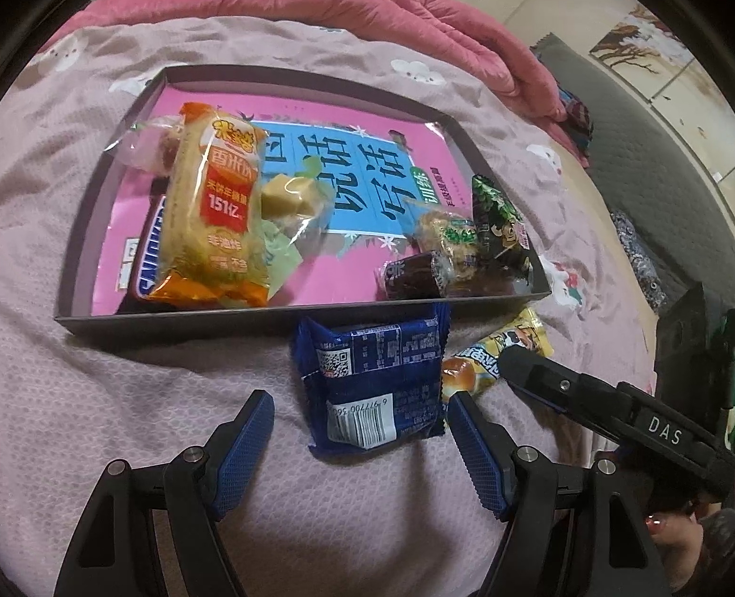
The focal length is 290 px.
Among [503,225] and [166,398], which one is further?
[503,225]

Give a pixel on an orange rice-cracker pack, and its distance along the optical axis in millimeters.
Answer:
[213, 212], 95 millimeters

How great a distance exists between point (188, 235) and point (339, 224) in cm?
10.1

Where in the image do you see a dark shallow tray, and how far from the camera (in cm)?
(237, 322), 10.4 cm

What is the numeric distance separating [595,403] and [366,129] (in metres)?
0.271

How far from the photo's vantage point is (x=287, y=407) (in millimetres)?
121

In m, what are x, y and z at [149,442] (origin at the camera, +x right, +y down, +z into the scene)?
(-0.091, 0.058, 0.085)

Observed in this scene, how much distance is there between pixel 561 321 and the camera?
0.755 feet

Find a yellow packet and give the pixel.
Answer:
[506,344]

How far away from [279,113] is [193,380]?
21.7cm

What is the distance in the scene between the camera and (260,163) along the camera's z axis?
0.122 m

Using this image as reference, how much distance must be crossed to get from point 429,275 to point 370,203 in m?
0.082

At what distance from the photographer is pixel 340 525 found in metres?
0.104

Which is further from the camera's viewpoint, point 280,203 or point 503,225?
point 503,225

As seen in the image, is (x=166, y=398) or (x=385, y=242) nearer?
(x=166, y=398)

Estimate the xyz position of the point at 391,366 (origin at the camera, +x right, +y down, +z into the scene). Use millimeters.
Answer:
(10, 28, 117)

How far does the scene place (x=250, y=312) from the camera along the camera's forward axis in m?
0.100

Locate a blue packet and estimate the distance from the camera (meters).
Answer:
[374, 386], 0.114 meters

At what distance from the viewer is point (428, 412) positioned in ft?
0.404

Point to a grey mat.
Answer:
(654, 150)

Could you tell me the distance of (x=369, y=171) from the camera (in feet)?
0.694

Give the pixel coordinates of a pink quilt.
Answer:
(417,27)

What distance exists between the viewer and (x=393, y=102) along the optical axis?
0.833ft
